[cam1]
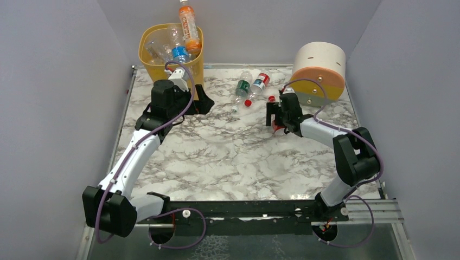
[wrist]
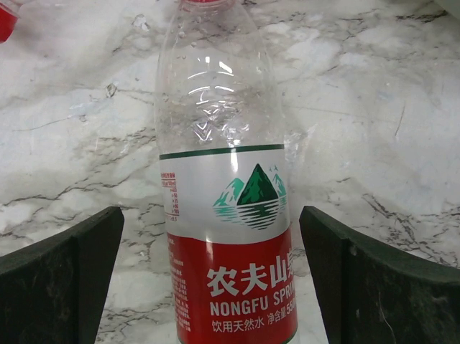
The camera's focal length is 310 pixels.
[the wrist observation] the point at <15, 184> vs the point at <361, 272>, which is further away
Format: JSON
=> {"answer": "point at <15, 184>"}
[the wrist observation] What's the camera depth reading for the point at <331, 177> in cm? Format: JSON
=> {"answer_cm": 19.1}
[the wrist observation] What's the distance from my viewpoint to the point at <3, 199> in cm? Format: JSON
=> {"answer_cm": 19.8}
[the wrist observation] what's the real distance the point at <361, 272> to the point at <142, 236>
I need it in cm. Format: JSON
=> {"answer_cm": 14.4}
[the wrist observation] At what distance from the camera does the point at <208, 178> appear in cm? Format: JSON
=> {"answer_cm": 12.6}
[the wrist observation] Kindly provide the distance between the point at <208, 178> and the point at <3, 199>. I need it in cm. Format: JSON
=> {"answer_cm": 15.7}
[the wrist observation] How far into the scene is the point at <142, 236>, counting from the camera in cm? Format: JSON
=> {"answer_cm": 19.6}
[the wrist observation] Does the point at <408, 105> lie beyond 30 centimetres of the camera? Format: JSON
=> {"answer": false}
